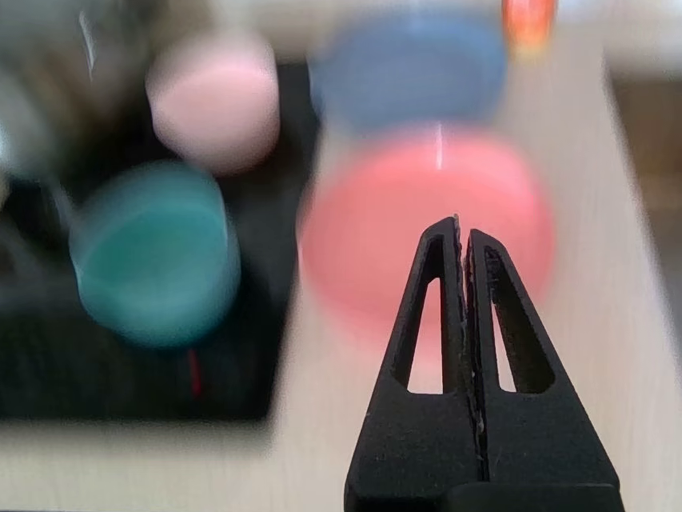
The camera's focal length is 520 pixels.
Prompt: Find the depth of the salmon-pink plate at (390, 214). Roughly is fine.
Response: About 18 inches

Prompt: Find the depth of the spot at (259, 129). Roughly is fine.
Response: About 21 inches

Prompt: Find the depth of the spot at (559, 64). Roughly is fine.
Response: About 22 inches

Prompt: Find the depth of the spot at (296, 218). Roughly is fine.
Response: About 19 inches

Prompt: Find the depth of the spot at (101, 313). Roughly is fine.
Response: About 18 inches

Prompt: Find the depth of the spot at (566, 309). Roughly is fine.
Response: About 15 inches

